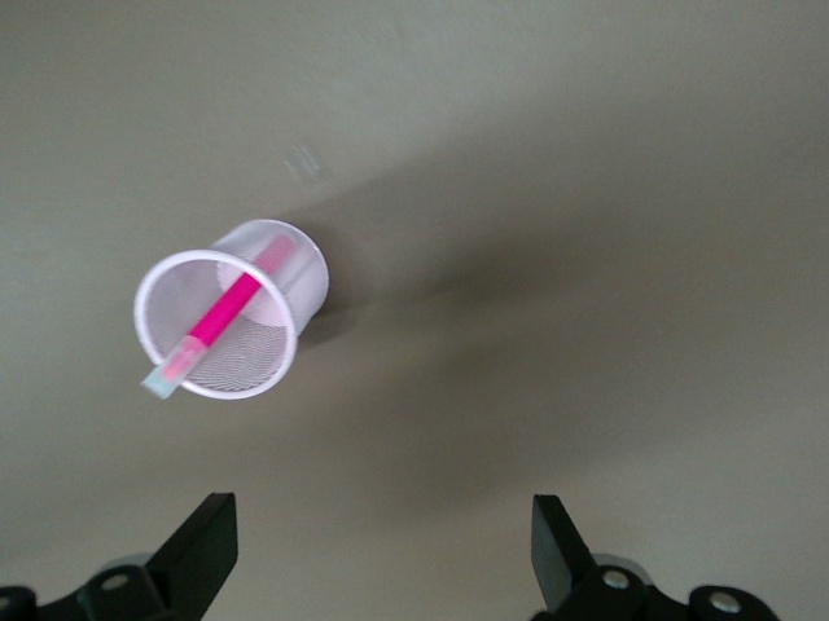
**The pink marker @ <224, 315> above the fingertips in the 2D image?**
Yes

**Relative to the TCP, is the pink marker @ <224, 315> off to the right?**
No

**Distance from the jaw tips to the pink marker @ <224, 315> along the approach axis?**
14.0 centimetres

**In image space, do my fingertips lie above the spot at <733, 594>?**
Yes

